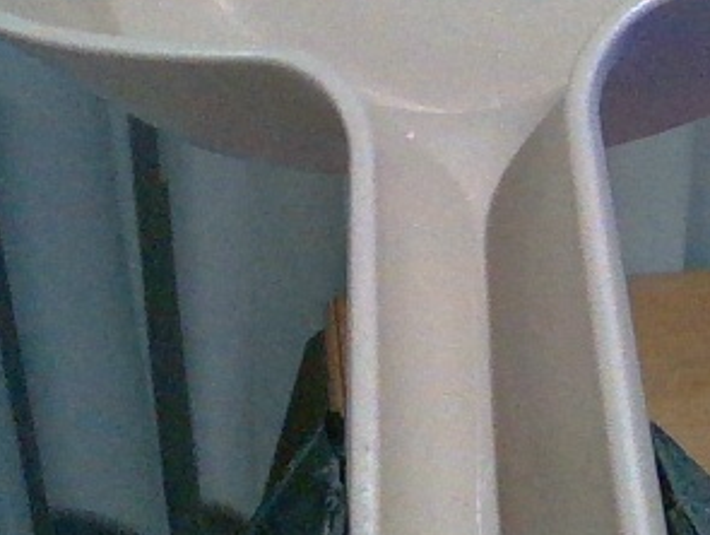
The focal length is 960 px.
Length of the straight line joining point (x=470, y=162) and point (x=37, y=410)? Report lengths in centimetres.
77.7 cm
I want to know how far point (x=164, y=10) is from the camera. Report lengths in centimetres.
21.0 cm
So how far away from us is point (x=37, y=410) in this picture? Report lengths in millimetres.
830 mm
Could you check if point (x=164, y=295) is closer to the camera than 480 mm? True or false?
false
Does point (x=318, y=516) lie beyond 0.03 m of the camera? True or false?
true
